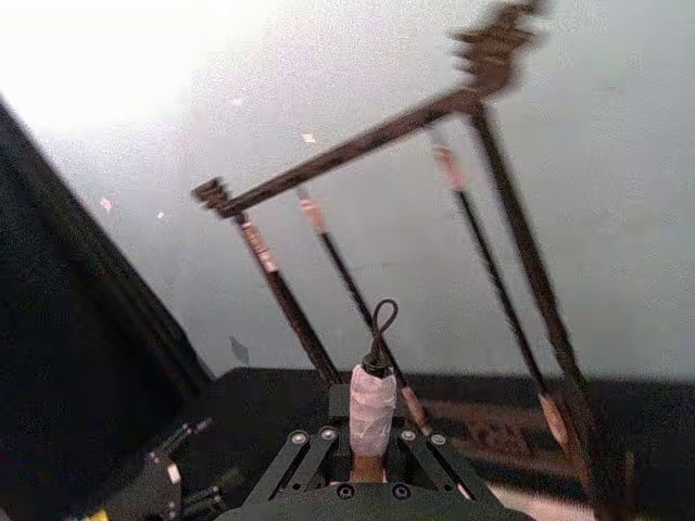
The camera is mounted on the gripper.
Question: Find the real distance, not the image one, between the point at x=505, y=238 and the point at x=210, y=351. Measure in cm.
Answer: About 79.7 cm.

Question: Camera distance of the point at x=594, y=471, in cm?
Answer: About 28.8 cm.

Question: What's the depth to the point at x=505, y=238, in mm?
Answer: About 436 mm.

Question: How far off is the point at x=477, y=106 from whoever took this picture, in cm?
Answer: About 22.4 cm.

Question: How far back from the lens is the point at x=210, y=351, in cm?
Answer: About 102.1 cm.

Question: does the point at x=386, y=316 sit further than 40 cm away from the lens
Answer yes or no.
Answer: Yes.

